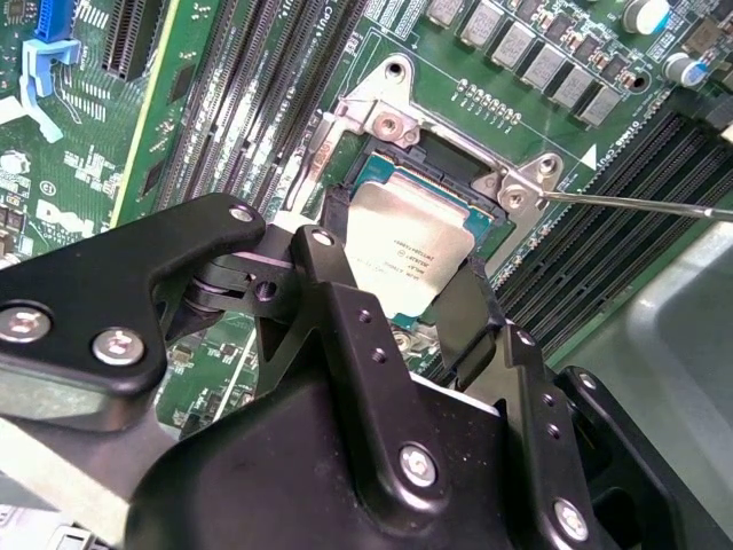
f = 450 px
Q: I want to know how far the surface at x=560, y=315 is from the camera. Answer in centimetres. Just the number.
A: 17.2
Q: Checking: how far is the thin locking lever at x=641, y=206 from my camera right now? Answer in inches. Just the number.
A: 4.3
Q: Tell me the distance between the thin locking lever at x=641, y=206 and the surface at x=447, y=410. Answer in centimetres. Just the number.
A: 7.0
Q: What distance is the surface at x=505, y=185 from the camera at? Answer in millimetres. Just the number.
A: 140
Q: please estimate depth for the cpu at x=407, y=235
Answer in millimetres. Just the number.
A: 145
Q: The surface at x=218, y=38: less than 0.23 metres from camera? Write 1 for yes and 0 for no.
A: 1
